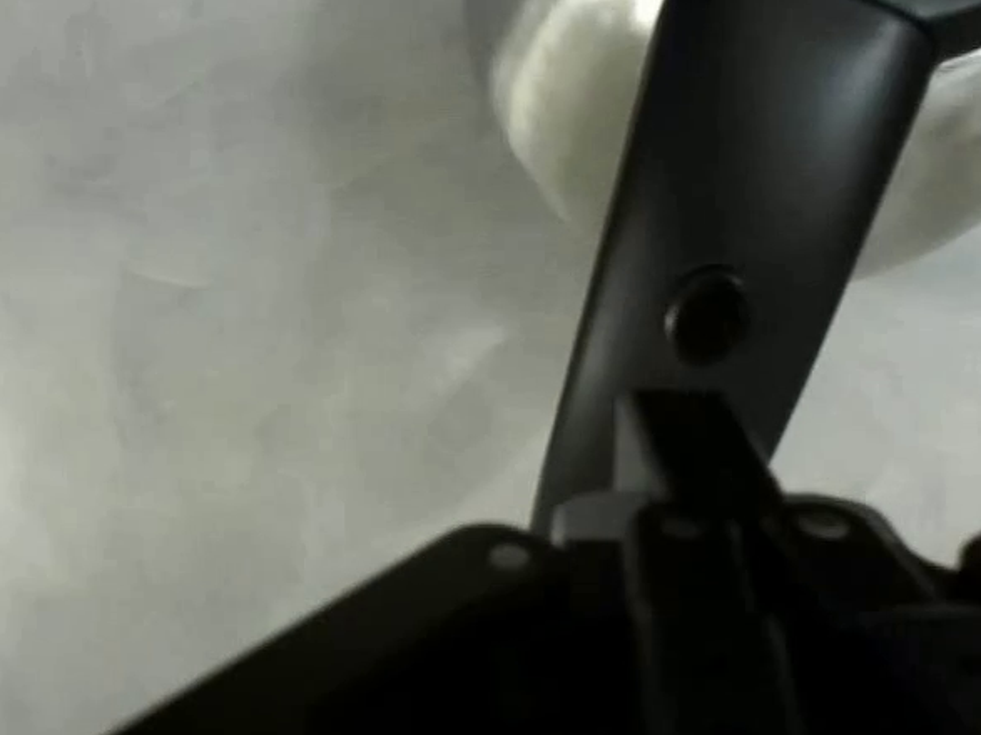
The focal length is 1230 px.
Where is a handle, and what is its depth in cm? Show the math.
Location: (787, 74)
Endpoints: (603, 237), (839, 299)
Size in the image = √((839 - 603)² + (299 - 237)²) = 244 px
True size ≈ 3.8 cm
Depth = focal length × true size / size in the image = 1230 × 3.8 / 244 = 19.2 cm
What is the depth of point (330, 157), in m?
0.426
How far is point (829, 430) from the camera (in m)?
0.417
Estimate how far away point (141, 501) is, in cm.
44.6
